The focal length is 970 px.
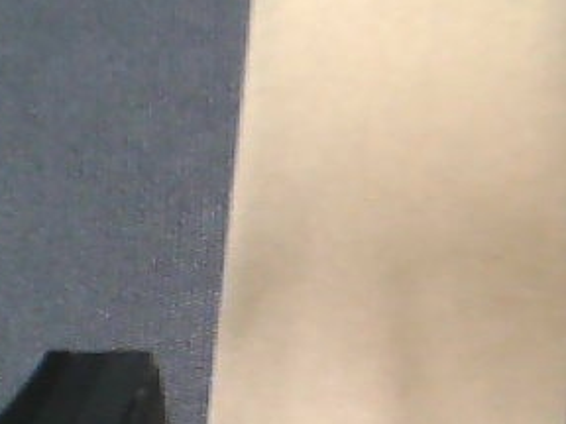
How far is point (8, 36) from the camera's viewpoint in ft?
1.096

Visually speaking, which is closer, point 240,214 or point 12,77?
point 240,214

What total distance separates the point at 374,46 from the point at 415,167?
0.062 feet

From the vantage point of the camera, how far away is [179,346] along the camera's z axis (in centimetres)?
32.6

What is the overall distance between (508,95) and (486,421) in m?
0.047

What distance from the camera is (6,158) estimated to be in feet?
1.110

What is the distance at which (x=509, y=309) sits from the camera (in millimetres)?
138

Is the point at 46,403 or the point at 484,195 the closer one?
the point at 46,403

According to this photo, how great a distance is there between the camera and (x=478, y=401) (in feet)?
0.460

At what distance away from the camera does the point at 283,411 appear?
0.485 feet

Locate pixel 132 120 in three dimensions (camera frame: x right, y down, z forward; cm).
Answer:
(-4.8, -3.0, 32.4)

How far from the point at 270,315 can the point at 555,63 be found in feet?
0.183

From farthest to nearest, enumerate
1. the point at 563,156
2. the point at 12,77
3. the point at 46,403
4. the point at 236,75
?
the point at 12,77
the point at 236,75
the point at 563,156
the point at 46,403

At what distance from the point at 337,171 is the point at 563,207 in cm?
3.3

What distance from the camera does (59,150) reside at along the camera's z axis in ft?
1.091

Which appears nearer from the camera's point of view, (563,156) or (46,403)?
(46,403)

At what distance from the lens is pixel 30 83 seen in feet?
1.094

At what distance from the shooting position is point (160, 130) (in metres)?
0.322

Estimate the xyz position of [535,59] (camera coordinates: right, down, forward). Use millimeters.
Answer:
(36, -22, 134)

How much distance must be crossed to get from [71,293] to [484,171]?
0.734ft

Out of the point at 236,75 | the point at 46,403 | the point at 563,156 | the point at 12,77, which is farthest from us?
the point at 12,77

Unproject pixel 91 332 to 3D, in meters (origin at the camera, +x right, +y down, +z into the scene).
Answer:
(-0.062, 0.039, 0.335)

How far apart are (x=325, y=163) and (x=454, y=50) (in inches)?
1.00
